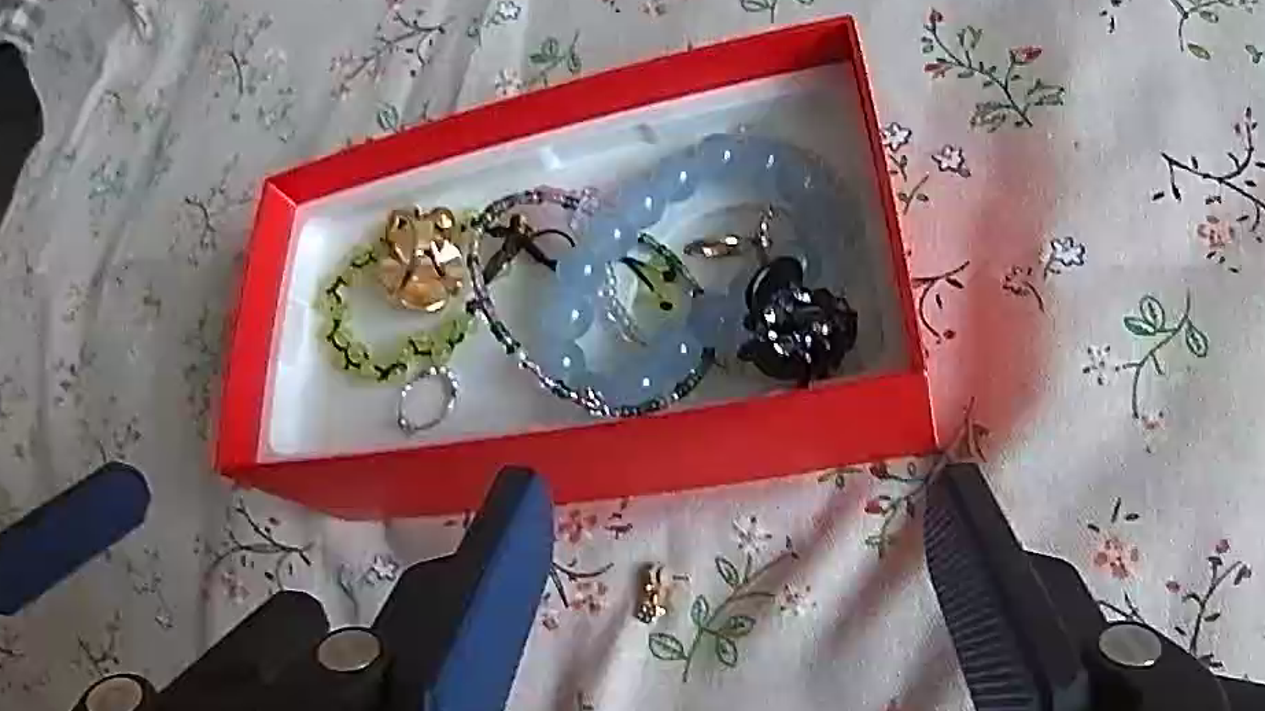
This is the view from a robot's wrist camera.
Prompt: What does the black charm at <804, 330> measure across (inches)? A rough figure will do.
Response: 1 inch

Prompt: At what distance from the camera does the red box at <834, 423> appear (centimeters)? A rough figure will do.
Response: About 18 centimeters.

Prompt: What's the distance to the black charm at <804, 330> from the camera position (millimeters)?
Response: The black charm at <804, 330> sits about 172 millimeters away.

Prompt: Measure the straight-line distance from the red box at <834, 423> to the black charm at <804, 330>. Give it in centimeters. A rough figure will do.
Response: 2 centimeters or so.

